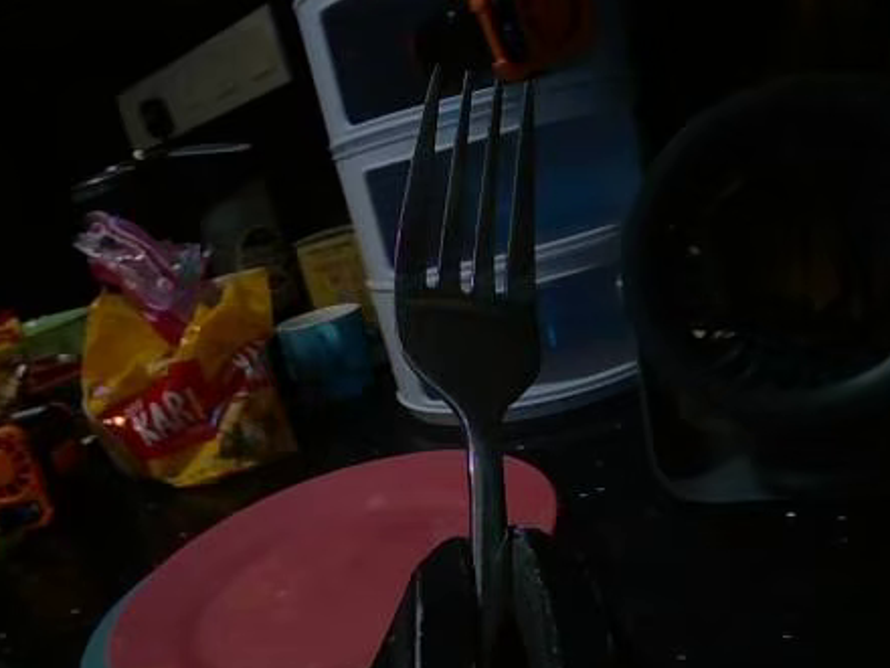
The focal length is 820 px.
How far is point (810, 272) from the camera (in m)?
0.36
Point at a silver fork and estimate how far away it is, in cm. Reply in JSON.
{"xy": [470, 339], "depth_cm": 13.0}
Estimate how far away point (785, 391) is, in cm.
36.0
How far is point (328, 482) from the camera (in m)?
0.49
